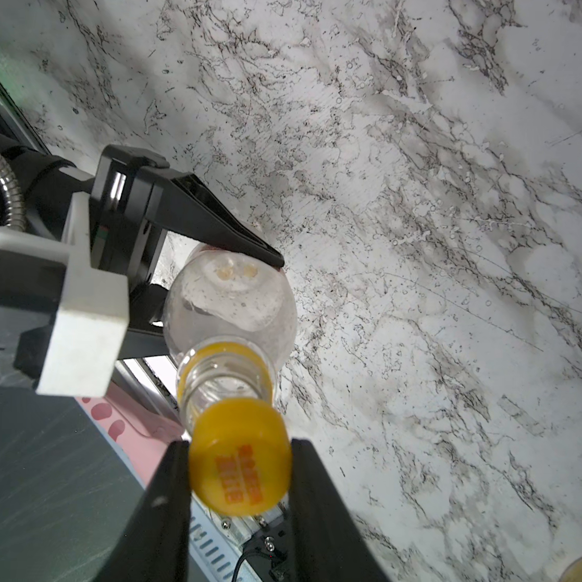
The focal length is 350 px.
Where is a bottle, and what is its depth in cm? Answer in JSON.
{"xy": [241, 479], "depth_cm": 8.5}
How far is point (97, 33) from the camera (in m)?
0.325
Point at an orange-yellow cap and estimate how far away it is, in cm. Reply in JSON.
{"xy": [241, 449], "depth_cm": 8.3}
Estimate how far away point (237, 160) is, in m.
0.336
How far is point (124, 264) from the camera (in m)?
0.178
